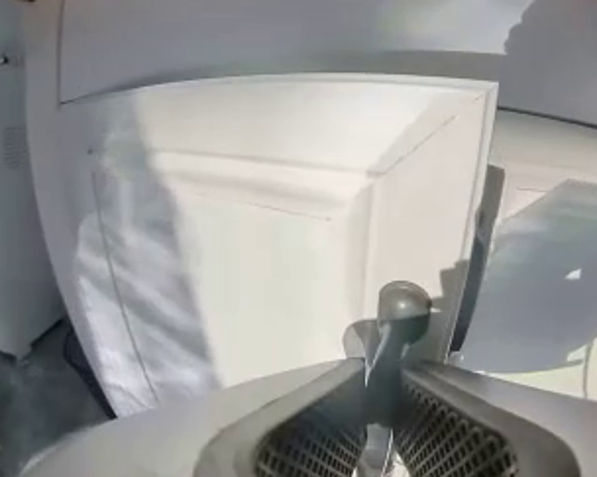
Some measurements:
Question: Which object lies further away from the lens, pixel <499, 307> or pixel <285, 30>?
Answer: pixel <499, 307>

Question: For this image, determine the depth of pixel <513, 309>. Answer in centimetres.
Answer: 19.1 cm

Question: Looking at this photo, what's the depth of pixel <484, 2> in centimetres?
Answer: 11.4 cm

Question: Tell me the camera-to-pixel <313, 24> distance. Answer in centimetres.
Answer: 14.2 cm

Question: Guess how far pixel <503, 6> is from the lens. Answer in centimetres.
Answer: 11.2 cm

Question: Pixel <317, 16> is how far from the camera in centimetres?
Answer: 13.9 cm

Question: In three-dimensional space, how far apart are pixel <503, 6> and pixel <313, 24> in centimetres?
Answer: 11.1 cm

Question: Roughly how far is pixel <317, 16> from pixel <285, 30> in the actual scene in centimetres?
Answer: 1.9 cm

